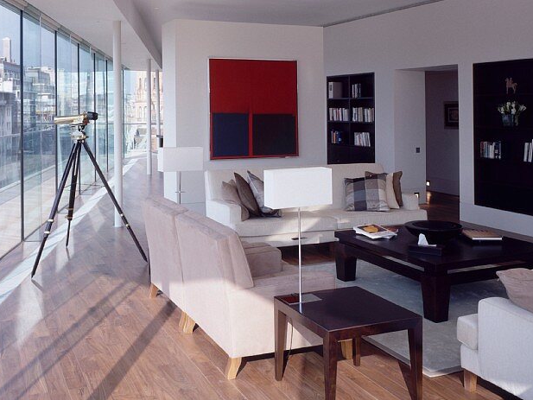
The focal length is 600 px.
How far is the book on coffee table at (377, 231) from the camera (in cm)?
522.3
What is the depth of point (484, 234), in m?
4.977
